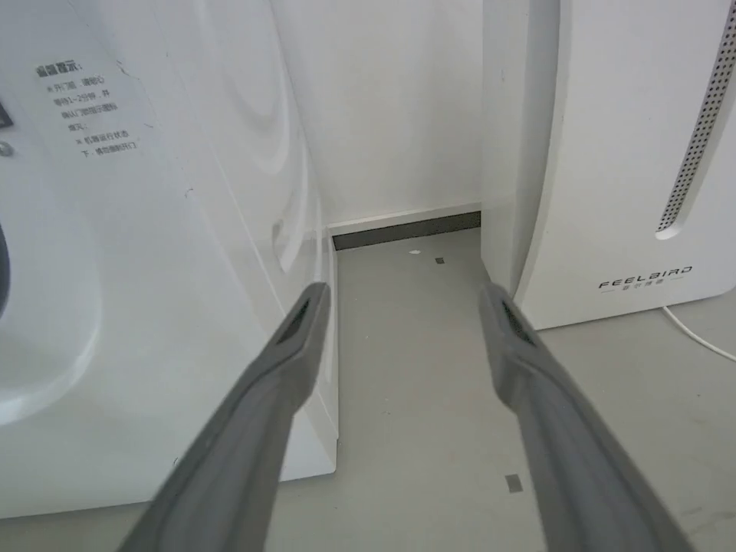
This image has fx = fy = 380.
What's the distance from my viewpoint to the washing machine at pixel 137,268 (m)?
0.258

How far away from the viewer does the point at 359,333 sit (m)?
0.685

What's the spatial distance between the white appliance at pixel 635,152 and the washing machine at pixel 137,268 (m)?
0.487

